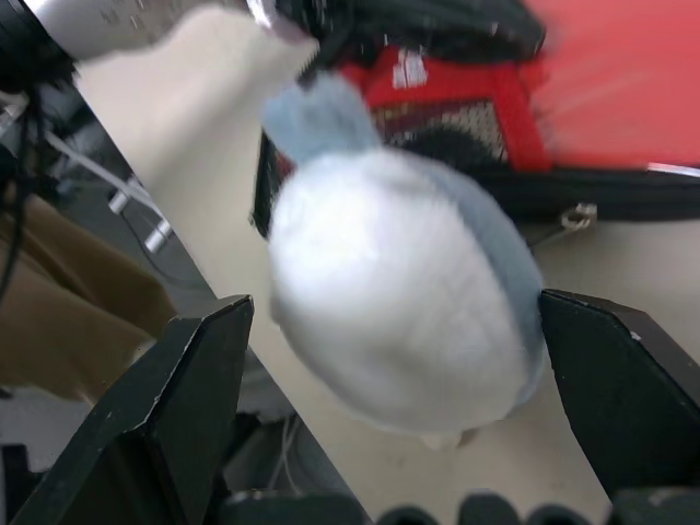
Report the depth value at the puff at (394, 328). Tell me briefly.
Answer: The depth is 8.6cm.
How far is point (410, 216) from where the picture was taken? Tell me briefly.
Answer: Approximately 8.7cm.
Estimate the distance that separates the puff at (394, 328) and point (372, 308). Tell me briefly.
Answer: ~0.6cm
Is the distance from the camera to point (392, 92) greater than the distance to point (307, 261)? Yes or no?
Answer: Yes.
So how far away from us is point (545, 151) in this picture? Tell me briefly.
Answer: I'd say 14.8cm.
